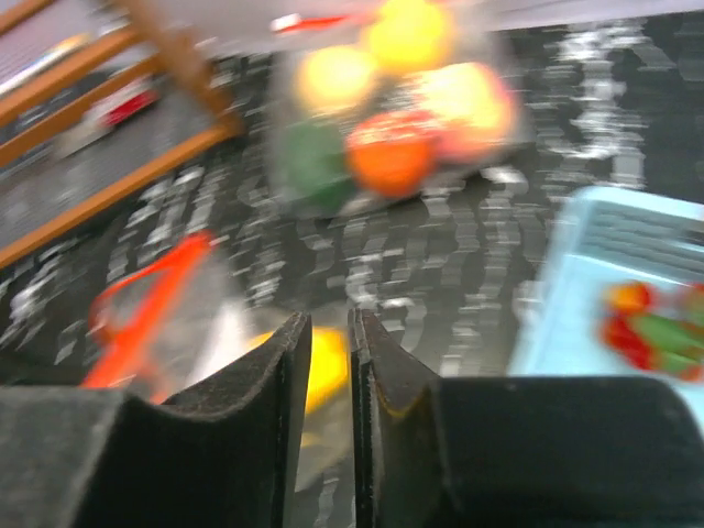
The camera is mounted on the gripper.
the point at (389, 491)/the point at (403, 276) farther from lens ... The point at (403, 276).
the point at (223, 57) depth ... 558mm.
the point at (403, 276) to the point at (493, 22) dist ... 289mm.
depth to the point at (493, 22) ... 446mm.
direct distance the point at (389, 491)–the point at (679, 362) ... 326mm.
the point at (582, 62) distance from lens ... 409mm.
